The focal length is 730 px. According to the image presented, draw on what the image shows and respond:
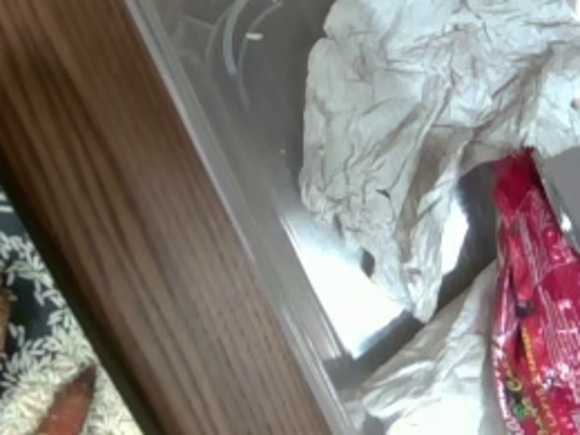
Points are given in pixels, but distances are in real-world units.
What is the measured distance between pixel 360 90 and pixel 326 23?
1.13 inches

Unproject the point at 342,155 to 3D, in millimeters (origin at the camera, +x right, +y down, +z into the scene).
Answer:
(20, -25, 286)

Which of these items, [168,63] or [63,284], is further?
[63,284]

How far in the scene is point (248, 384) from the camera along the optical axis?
31.4 cm

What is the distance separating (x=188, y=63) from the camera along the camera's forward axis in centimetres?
28.5

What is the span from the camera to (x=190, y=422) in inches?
12.37

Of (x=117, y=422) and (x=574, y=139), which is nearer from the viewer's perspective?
(x=574, y=139)

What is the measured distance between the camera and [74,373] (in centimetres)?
30.1

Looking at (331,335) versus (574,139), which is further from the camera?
(331,335)

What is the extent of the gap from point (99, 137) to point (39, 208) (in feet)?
0.127

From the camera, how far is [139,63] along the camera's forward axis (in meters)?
0.289

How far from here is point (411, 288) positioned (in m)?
0.294

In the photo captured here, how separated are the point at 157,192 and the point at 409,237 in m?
0.103

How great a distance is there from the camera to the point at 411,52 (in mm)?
282

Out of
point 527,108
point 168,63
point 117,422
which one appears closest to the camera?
point 168,63

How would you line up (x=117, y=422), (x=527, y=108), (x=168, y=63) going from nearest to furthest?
(x=168, y=63)
(x=527, y=108)
(x=117, y=422)

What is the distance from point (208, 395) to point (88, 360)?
0.176 feet

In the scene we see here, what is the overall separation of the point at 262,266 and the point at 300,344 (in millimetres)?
38

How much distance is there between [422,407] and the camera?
287 millimetres

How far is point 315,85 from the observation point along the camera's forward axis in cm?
28.1

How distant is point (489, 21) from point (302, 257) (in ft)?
0.393

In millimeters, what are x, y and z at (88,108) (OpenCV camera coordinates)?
(-82, -44, 290)

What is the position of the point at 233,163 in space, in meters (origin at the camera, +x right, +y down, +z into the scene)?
(-0.024, -0.022, 0.298)
